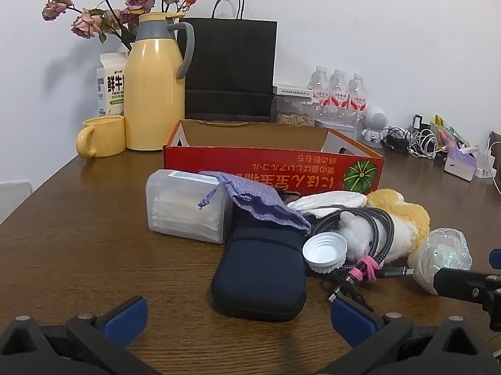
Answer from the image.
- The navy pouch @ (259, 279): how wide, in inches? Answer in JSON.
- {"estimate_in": 2.9}
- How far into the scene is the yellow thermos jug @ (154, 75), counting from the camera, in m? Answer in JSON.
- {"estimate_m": 0.517}
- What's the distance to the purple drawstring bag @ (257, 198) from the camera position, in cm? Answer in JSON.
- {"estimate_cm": 25.4}
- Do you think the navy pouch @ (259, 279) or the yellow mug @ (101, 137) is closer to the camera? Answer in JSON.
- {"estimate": "navy pouch"}
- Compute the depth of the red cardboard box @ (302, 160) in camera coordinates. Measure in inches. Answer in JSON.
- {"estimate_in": 15.3}
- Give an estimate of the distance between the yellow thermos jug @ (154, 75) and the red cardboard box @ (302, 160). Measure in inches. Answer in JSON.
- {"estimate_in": 14.5}
